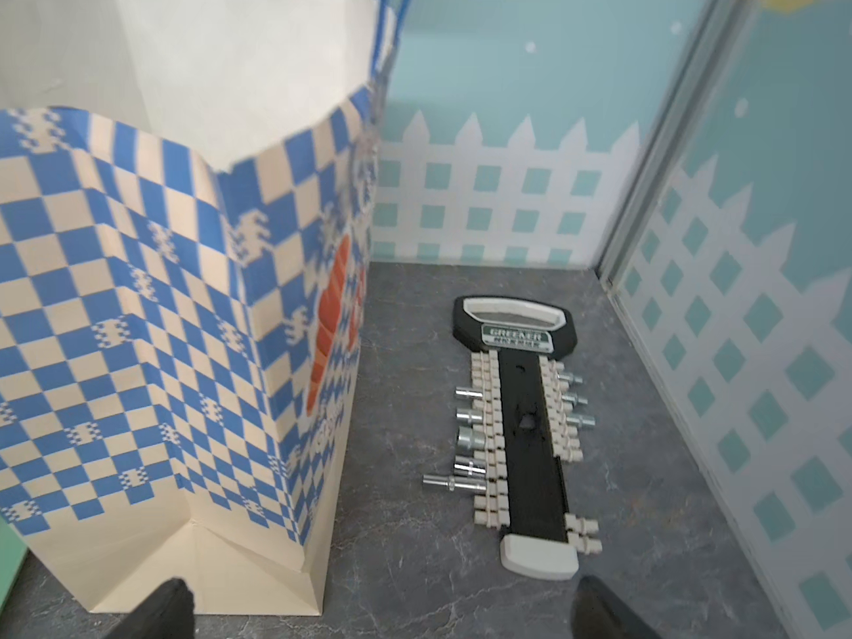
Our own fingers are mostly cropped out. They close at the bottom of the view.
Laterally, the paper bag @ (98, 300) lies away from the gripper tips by 10.5 centimeters left.
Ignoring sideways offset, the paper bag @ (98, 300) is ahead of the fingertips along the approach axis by 9.7 centimeters.
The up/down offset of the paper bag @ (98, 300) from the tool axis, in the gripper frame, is 3.1 centimeters up.
